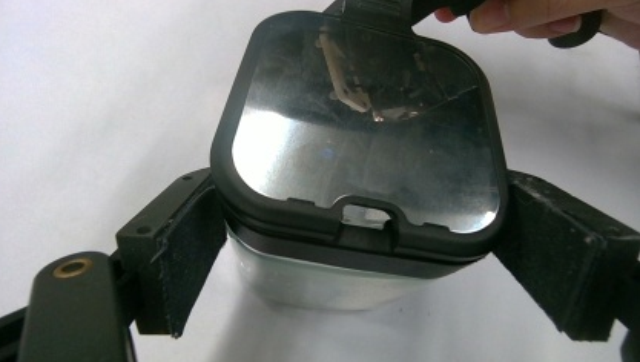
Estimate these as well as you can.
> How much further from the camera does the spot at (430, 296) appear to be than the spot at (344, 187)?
8.0 cm
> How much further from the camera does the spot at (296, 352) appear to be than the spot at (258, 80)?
4.9 cm
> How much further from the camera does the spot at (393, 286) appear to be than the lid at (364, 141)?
2.9 cm
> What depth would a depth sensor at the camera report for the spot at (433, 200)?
7.6 cm
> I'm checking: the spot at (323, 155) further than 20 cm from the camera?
no
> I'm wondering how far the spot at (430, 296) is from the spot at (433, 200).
9.6 cm
